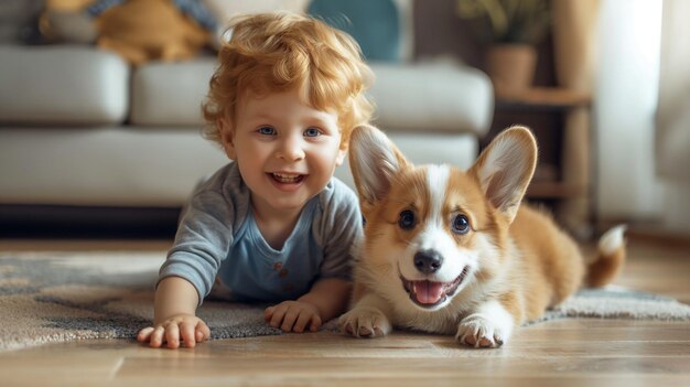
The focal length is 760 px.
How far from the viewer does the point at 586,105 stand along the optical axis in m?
3.29

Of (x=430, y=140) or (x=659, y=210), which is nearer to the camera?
(x=430, y=140)

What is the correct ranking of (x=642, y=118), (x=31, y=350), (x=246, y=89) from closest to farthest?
(x=31, y=350) → (x=246, y=89) → (x=642, y=118)

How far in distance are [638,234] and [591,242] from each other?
20cm

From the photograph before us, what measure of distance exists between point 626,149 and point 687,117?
0.48m

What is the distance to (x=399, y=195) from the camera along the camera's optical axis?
1173mm

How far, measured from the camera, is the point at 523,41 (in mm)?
3498

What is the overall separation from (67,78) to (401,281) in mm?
1665

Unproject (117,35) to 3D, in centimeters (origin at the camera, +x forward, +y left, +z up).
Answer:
(280, 85, 59)

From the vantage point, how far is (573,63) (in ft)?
11.2

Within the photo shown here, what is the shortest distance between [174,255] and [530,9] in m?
2.77

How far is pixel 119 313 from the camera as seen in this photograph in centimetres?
128

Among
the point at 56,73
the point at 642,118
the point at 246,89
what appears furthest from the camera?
the point at 642,118

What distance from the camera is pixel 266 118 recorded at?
49.6 inches

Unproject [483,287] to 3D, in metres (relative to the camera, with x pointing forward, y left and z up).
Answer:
(1.21, -0.22, -0.15)

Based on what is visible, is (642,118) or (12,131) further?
(642,118)

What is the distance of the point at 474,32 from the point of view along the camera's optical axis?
3715mm

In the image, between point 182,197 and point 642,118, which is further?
point 642,118

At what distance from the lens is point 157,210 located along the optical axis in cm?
317

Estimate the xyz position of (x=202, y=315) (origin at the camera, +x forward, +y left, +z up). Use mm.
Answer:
(1279, 242, -207)

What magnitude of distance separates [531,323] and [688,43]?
189cm

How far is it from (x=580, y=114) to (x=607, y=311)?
213 centimetres

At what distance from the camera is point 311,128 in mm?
1293
